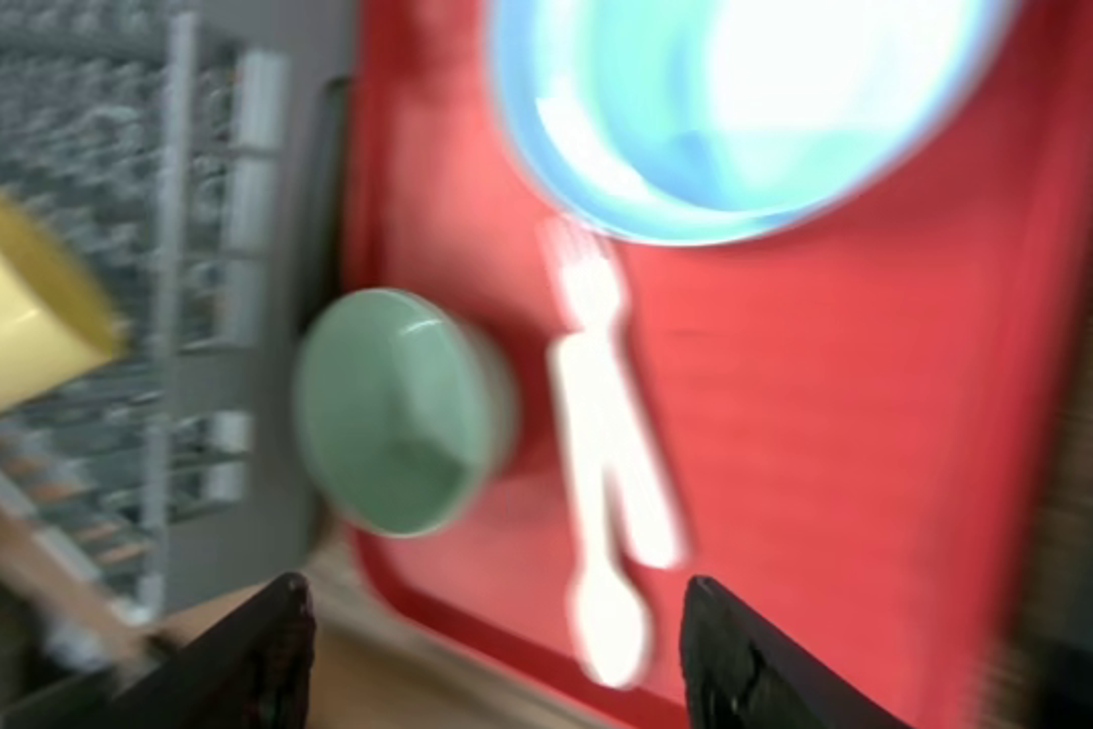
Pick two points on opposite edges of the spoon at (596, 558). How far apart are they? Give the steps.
Physical span ~ 15.6 cm
Edge pixels: (555, 344), (622, 687)
Apparent span = sqrt((622 - 555)**2 + (687 - 344)**2) = 349 px
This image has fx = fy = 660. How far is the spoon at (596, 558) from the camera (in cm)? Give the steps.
Depth = focal length * physical span / apparent span = 660 * 15.6 / 349 = 29.5 cm
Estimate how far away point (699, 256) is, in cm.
26.6
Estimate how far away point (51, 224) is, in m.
0.531
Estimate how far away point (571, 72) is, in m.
0.286
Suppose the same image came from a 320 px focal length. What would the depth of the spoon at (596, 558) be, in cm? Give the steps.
Depth = focal length * physical span / apparent span = 320 * 15.6 / 349 = 14.3 cm
